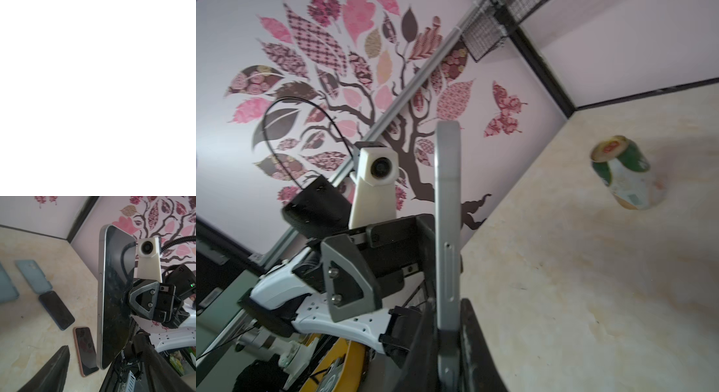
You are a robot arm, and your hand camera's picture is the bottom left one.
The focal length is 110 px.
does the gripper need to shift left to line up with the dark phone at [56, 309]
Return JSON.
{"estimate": true}
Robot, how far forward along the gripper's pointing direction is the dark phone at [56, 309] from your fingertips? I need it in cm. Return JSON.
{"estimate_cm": 27.3}
